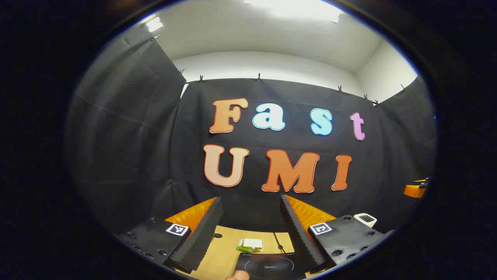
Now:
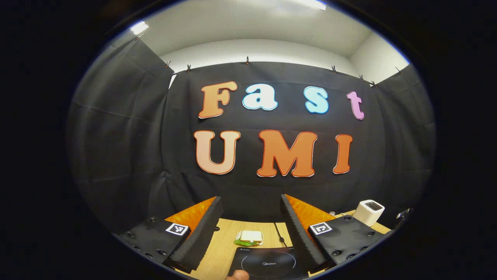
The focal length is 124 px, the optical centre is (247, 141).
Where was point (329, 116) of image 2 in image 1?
[331, 138]
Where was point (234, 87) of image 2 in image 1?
[245, 104]
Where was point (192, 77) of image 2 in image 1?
[204, 88]
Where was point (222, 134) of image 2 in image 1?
[231, 150]
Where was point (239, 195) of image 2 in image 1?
[242, 207]
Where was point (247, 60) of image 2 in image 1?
[258, 76]
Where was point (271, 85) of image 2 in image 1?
[280, 105]
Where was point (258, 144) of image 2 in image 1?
[264, 162]
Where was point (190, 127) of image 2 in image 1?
[199, 140]
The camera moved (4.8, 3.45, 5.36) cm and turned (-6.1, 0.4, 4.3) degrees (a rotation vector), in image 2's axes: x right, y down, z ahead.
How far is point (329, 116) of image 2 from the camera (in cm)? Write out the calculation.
Same point in image 1: (331, 138)
Lens distortion: too large to triangulate
Estimated depth: about 67.8 cm
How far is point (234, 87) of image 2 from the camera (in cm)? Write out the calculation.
Same point in image 1: (245, 104)
Lens distortion: too large to triangulate
Estimated depth: about 85.2 cm
